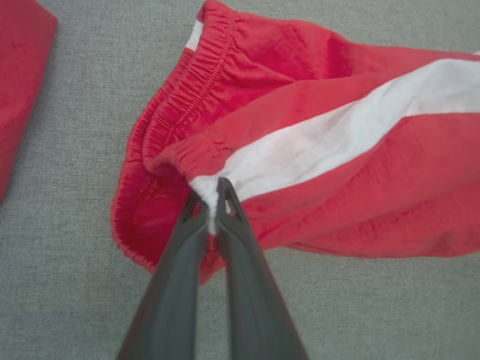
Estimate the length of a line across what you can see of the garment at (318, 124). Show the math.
Physical span: about 15.0 cm
Opposite edges: (318, 26), (318, 252)
Span in pixels = 252 - 26 = 226 px
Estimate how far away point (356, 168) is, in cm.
12.3
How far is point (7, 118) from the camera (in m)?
0.12
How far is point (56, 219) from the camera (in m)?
0.14
